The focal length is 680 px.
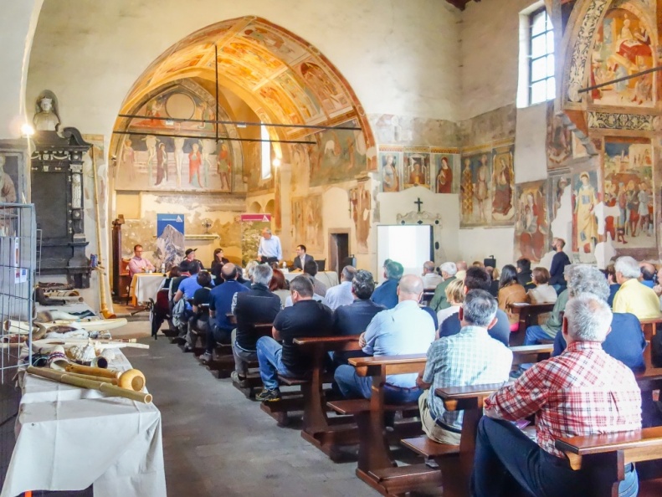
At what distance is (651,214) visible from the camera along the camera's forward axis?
12398 mm

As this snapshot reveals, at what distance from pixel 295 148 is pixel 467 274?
14.5 metres

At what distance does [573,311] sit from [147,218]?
21.8m

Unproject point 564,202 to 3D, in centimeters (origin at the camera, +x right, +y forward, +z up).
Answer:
(458, 1335, 91)

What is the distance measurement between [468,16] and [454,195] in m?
4.38

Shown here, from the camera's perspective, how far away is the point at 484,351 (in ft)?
12.8

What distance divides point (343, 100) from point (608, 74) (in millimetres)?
6562

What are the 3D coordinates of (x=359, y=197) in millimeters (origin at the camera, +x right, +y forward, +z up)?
(693, 16562, 1254)

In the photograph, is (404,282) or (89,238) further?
(89,238)

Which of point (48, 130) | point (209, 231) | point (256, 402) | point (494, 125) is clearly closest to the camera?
point (256, 402)

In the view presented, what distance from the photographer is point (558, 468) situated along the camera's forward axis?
2959 mm

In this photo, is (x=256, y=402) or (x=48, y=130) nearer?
(x=256, y=402)

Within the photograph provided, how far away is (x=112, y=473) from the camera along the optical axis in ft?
10.4

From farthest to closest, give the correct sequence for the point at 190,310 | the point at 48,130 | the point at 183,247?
1. the point at 183,247
2. the point at 48,130
3. the point at 190,310

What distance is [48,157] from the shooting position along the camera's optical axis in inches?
495

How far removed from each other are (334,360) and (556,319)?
245 cm

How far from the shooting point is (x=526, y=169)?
14281mm

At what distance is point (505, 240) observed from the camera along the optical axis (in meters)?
14.9

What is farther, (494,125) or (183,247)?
(183,247)

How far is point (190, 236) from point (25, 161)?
46.3 feet

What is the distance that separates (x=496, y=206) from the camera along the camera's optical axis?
15305 millimetres

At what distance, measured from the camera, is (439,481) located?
4.56m

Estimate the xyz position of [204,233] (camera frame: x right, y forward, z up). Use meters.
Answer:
(-4.57, 24.58, 0.56)
